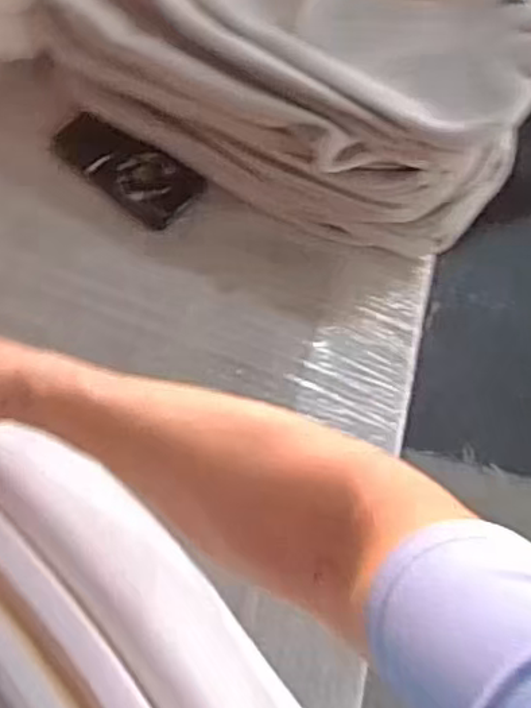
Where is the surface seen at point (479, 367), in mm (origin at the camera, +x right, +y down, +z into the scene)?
(422, 16, 1672)

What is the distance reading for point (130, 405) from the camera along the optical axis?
0.475m

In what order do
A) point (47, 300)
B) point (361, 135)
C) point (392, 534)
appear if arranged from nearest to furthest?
point (392, 534) < point (361, 135) < point (47, 300)

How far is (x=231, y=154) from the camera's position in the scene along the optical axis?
0.797m

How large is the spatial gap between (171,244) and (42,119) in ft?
0.710

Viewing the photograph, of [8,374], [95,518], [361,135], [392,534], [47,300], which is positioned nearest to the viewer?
[392,534]

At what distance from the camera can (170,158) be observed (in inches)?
32.56

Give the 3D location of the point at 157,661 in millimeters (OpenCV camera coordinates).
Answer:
(-71, 190, 535)

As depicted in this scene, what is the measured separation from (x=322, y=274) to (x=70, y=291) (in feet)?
0.847

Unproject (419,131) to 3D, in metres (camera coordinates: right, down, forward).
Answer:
(0.136, -0.198, 0.693)

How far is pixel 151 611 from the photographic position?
544mm

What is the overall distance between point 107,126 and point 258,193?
0.187 metres

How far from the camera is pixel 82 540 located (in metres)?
0.549

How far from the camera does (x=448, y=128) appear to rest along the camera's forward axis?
0.687m

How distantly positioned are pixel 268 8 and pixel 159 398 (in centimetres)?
47.6

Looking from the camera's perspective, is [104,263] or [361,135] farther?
[104,263]

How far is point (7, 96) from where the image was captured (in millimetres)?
858

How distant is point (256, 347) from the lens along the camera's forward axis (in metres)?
0.790

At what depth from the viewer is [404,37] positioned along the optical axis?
0.776 metres

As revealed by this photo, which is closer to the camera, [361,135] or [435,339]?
[361,135]

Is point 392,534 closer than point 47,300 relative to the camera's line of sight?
Yes

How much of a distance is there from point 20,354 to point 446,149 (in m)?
0.420

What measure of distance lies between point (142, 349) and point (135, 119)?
25.1 cm
